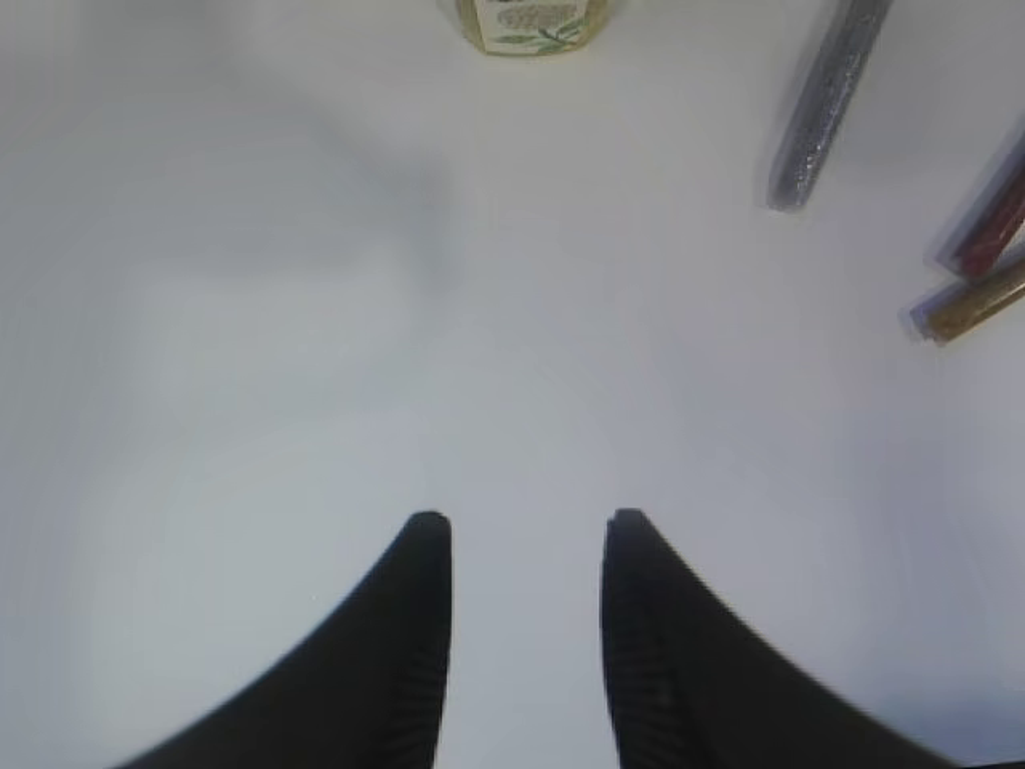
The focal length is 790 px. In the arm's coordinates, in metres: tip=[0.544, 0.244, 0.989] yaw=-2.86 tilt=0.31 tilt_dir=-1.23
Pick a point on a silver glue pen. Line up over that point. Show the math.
Silver glue pen: at (827, 101)
Going straight down, the gripper lands at: (529, 412)
Error right in the picture ≈ 0.120 m
Error up in the picture ≈ 0.130 m
Picture right, in the arm's axes = (cos(yaw), sin(yaw)) = (cos(-2.86), sin(-2.86)) = (-0.961, -0.278)
Picture up, in the arm's axes = (-sin(yaw), cos(yaw)) = (0.278, -0.961)
Move = error right × picture right + error up × picture up = 0.120 × (-0.961, -0.278) + 0.130 × (0.278, -0.961) = (-0.079, -0.158) m
Goal = tip + move = (0.544, 0.244) + (-0.079, -0.158) = (0.465, 0.086) m
Length of the move = √((-0.079)² + (-0.158)²) = 0.177 m
Lined up to begin with (within 0.02 m)? 0.177 ≥ 0.02, so no
